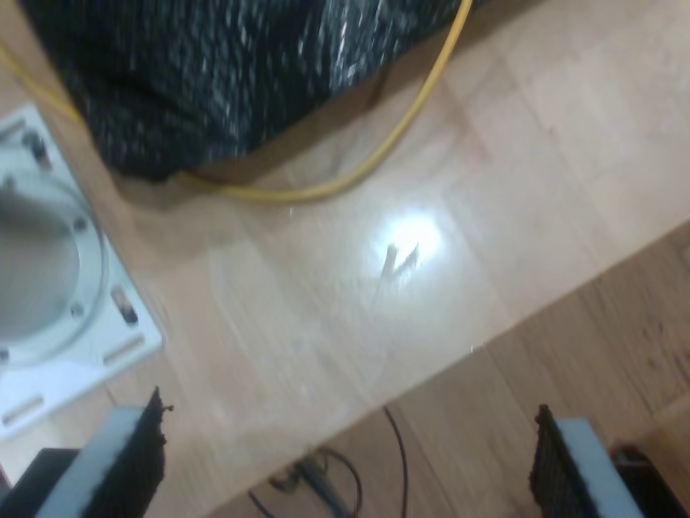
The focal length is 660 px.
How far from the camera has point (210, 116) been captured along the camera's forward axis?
386 millimetres

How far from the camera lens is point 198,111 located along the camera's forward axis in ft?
1.266

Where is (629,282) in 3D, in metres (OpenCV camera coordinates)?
(0.560, 0.052, 1.341)

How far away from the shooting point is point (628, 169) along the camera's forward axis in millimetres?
448

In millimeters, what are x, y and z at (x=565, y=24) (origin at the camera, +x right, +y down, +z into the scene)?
(146, -159, 454)

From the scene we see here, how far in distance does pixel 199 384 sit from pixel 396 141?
21.4 centimetres

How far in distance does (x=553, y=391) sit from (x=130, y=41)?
114.8 centimetres

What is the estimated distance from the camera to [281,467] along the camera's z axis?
450 mm

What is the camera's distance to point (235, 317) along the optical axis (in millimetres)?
453

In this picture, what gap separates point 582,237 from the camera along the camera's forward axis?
44.5 centimetres

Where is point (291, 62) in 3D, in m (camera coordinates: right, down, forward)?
(-0.036, -0.115, 0.389)

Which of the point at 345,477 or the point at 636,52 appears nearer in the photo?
the point at 636,52

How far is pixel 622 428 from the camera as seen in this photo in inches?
51.91

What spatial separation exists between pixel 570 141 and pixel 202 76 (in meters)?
0.245

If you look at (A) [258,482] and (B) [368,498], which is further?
(B) [368,498]

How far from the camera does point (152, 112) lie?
0.384 meters

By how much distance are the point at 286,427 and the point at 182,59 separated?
0.247 m

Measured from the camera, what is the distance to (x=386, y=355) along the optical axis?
0.442 m

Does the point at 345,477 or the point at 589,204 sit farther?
the point at 345,477

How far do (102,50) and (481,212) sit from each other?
257 mm

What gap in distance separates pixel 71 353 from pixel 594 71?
402 mm
